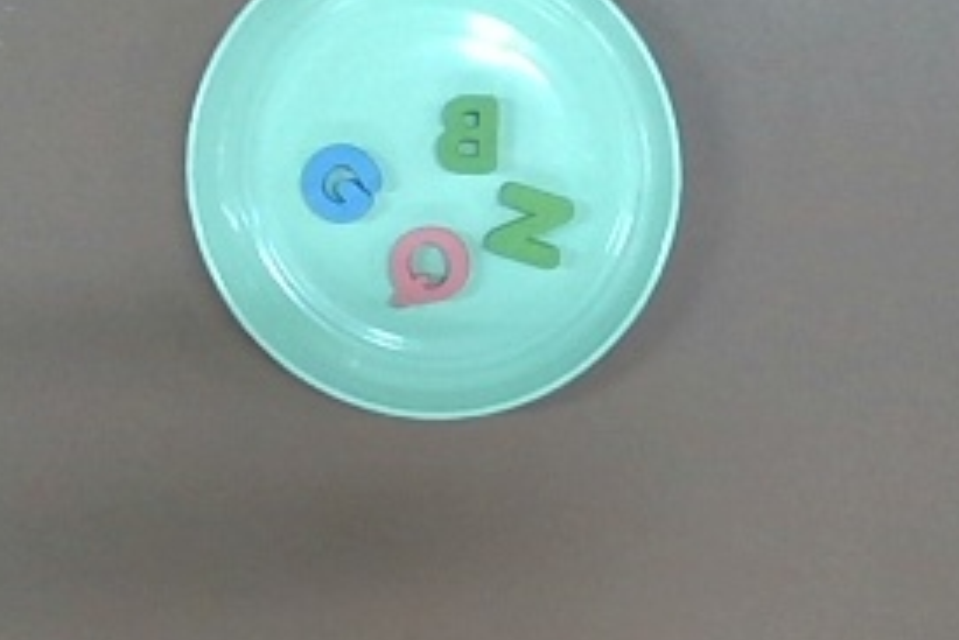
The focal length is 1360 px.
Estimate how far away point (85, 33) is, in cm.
55.9
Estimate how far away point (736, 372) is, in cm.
58.1
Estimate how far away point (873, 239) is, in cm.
56.8
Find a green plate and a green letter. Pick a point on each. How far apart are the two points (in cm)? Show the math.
Green plate: at (432, 148), depth ≈ 56.2 cm
Green letter: at (516, 239), depth ≈ 56.7 cm
Difference in the image plane ≈ 5.1 cm
Depth difference = 56.7 - 56.2 = 0.5 cm
Distance = √(difference in the image plane² + depth difference²) = √(5.1² + 0.5²) = 5.1 cm
